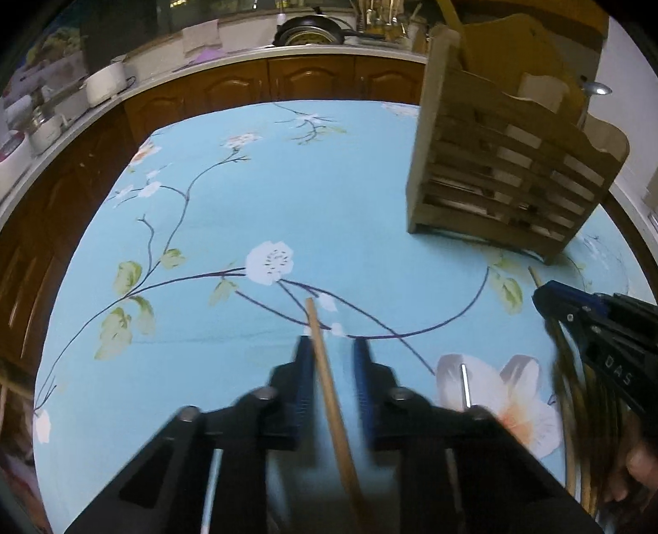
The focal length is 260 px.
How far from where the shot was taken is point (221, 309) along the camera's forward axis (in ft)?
0.423

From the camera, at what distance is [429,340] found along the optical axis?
120 millimetres

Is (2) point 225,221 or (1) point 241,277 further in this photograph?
(2) point 225,221

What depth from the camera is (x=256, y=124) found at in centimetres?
27.1

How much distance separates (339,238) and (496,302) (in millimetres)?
106

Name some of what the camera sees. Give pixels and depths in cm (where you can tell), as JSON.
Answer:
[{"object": "blue floral tablecloth", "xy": [287, 203], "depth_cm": 17.9}, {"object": "wooden stick", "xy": [325, 369], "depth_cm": 11.2}, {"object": "slatted wooden utensil holder", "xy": [513, 170]}]

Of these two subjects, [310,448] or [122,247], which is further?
[122,247]

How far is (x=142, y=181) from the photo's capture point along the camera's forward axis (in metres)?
0.214

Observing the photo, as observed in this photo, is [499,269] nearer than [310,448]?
No

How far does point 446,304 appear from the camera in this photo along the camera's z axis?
131mm

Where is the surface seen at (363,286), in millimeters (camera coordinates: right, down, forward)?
(19, 11, 138)

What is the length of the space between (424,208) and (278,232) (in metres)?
0.095

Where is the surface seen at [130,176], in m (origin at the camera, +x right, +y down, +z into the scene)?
(-0.239, -0.113, 0.226)

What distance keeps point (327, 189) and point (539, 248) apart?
0.173 m

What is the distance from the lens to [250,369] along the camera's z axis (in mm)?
110

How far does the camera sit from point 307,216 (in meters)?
0.171

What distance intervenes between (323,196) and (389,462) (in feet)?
0.559

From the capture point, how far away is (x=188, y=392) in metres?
0.101
